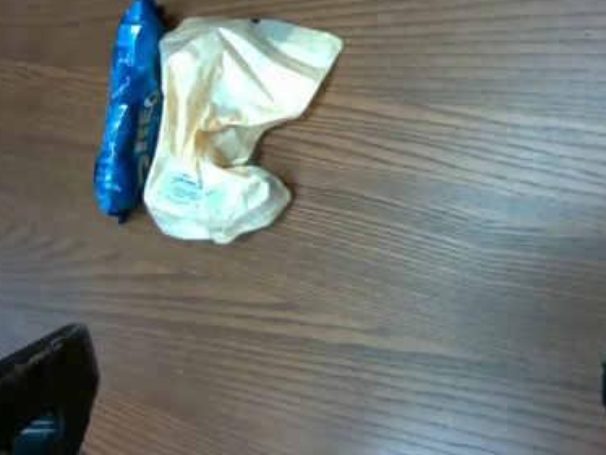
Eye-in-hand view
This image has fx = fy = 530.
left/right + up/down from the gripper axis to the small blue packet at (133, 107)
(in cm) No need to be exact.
18 centimeters left, 7 centimeters down
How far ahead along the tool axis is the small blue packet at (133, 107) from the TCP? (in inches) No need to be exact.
roughly 13 inches
